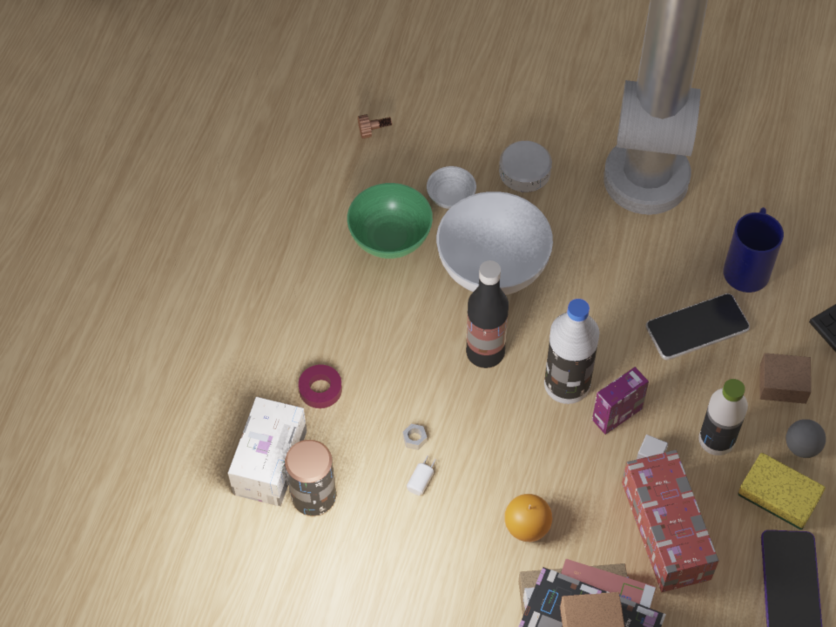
the spot at column 731, row 242 depth estimate (meters): 2.44
true distance the ball at pixel column 805, row 438 to the bottle at pixel column 487, row 319 (meters): 0.49
the ball at pixel column 805, row 438 distance from lens (meters): 2.30
the bottle at pixel column 487, row 319 z-depth (meters): 2.30
spatial distance the spot at column 779, row 256 to the bowl at pixel column 450, row 185 (meters): 0.54
the bowl at pixel column 450, row 185 depth value (meters): 2.59
range the spot at column 380, row 382 to the spot at column 731, row 242 (meters): 0.58
